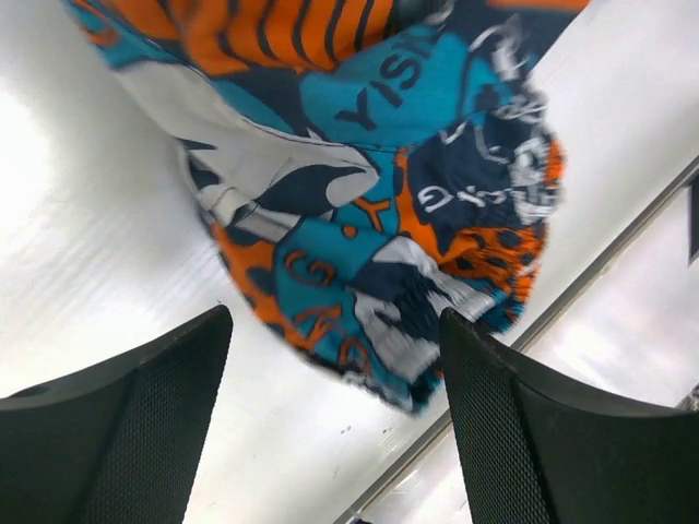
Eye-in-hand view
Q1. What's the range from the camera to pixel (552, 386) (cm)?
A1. Looks like 8.0 cm.

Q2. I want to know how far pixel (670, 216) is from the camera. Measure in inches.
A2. Pixel (670, 216) sits about 15.3 in away.

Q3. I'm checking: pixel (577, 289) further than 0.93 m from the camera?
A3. no

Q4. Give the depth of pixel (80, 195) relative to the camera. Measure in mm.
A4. Around 171 mm.

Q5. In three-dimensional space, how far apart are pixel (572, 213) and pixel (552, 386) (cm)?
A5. Just about 28.8 cm.

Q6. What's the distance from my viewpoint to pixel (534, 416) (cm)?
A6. Close to 7.2 cm.

